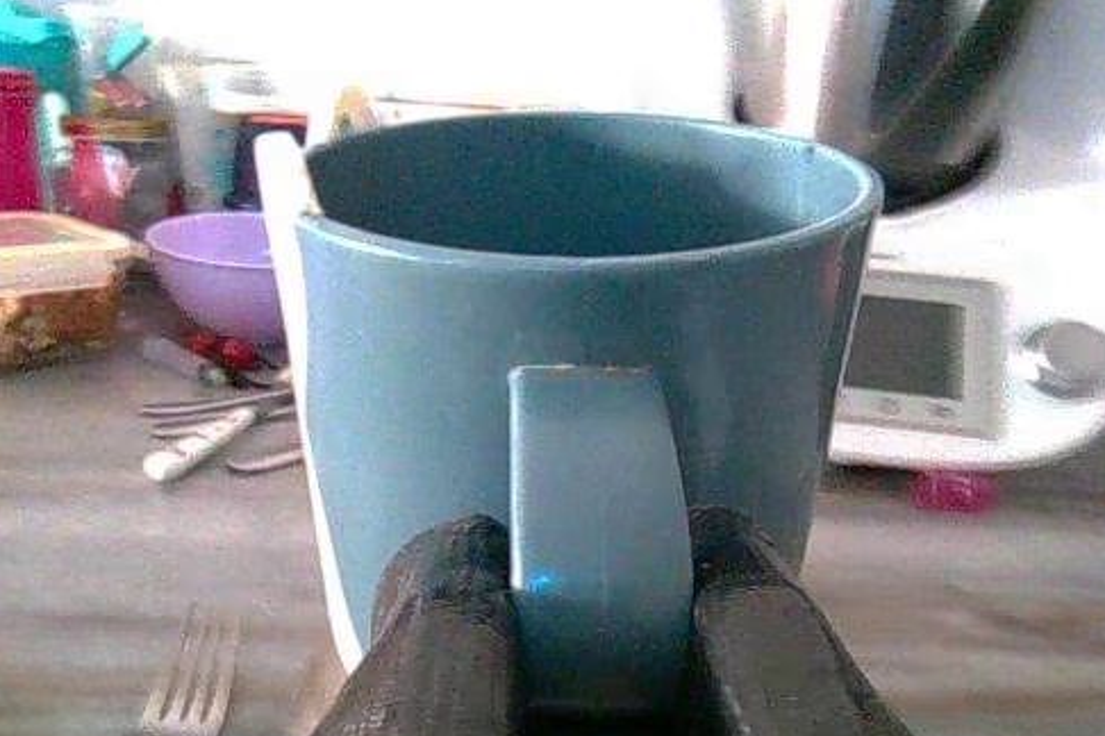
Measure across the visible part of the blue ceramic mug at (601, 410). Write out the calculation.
Physical span ≈ 6.7 cm
Edges: (304, 364), (823, 445)
Apparent span = sqrt((823 - 304)^2 + (445 - 364)^2) = 525 px
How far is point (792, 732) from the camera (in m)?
0.06
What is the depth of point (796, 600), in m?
0.07
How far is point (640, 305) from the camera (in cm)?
8.7
